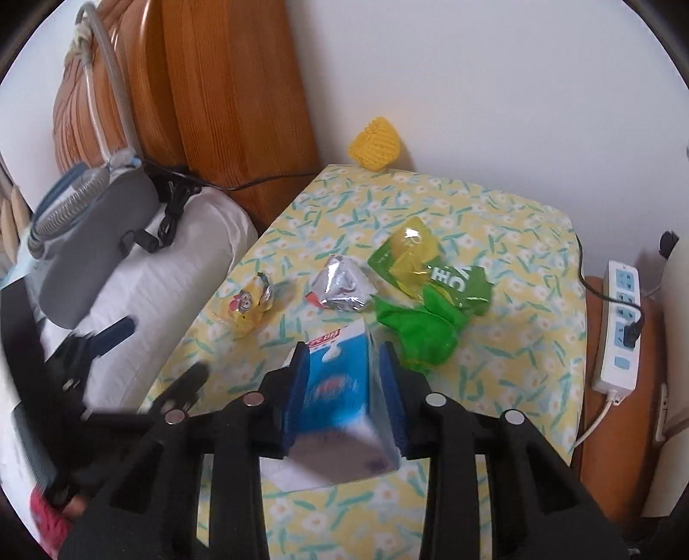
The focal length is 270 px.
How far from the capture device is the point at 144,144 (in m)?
0.295

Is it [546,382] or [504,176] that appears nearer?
[546,382]

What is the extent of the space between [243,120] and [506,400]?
0.391m

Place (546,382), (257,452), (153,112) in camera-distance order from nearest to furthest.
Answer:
(257,452), (546,382), (153,112)

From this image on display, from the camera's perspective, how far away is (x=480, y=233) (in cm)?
27.5

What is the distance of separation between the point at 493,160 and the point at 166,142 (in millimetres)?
479

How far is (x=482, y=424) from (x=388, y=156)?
1.144ft

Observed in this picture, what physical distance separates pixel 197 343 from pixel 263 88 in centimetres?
31.4

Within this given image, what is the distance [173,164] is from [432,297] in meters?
0.398

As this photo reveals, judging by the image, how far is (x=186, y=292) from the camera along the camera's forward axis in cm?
27.1

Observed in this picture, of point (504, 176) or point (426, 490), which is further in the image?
point (504, 176)

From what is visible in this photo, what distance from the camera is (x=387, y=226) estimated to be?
299mm

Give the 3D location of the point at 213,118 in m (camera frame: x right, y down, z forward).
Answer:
(-0.165, -0.210, 0.260)

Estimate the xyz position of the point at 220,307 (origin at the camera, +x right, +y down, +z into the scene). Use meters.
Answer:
(-0.131, 0.025, 0.261)

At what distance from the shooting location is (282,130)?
325 mm

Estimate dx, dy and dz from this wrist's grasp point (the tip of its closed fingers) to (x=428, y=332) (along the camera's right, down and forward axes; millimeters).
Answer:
(59, -2, 52)

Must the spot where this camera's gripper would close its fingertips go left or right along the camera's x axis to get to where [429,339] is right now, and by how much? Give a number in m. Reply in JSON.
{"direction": "right", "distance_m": 0.059}

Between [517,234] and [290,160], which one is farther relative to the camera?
[290,160]

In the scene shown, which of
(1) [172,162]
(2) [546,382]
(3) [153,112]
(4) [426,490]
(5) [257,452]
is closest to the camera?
(5) [257,452]

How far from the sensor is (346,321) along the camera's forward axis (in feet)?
0.777

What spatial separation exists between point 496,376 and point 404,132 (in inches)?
13.38

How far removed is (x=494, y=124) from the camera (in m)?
0.269

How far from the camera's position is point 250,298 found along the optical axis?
22.6 cm

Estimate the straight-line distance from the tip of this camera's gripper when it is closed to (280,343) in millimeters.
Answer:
119

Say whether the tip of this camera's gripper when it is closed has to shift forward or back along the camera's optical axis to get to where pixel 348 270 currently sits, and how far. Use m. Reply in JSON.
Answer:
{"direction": "forward", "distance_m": 0.098}

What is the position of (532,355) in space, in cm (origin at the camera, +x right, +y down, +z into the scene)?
(16.6, 6.2, 18.6)

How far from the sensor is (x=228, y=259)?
1.048ft
